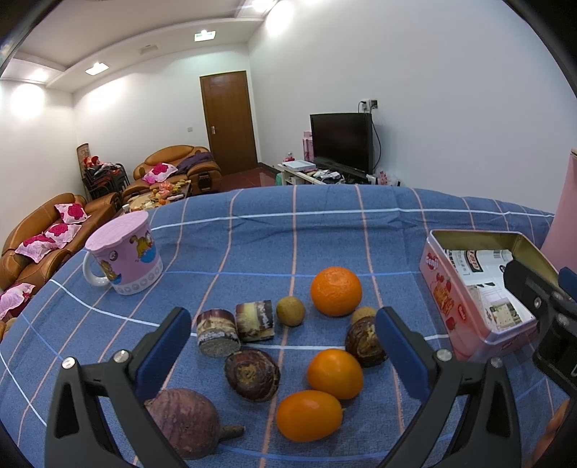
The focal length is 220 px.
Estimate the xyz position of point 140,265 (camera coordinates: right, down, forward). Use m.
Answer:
(-0.178, 0.025, 0.237)

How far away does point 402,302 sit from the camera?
0.631 feet

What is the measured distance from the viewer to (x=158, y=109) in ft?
9.738

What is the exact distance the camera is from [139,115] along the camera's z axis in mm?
2846

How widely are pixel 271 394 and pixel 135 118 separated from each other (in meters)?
4.505

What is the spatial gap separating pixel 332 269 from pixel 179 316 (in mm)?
142

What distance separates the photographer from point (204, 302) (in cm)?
21.8

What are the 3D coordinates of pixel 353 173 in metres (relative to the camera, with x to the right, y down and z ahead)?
(0.525, -0.538, 1.507)

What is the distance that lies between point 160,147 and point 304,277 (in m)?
4.239

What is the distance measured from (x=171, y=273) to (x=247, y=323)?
0.544 feet

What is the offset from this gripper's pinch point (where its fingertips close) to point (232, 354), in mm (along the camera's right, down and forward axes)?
(-35, 43, 11)

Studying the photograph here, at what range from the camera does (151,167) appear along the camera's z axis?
3.032 m

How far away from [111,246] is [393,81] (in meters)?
1.651

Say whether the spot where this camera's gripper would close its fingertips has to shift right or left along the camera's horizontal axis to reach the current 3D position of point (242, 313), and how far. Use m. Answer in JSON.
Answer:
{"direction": "left", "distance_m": 0.031}

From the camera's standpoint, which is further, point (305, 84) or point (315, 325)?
point (305, 84)

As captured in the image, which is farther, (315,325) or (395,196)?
(395,196)

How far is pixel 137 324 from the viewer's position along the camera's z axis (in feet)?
0.630

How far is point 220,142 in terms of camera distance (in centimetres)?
377.1

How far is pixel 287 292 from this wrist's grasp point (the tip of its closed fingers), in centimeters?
9.6

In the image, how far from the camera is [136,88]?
8.418ft

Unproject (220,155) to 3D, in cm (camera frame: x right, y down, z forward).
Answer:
(-118.1, -174.7, 389.0)

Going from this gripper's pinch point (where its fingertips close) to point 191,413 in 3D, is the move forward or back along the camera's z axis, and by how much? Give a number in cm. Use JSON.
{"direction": "back", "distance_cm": 4.2}

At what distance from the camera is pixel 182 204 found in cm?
34.1

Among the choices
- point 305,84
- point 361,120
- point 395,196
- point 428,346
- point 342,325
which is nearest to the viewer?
point 428,346

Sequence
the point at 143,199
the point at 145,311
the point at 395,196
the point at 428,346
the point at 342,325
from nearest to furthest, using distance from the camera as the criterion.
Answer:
the point at 428,346 < the point at 342,325 < the point at 145,311 < the point at 395,196 < the point at 143,199

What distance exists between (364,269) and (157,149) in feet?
14.036

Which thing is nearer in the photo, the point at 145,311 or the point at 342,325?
the point at 342,325
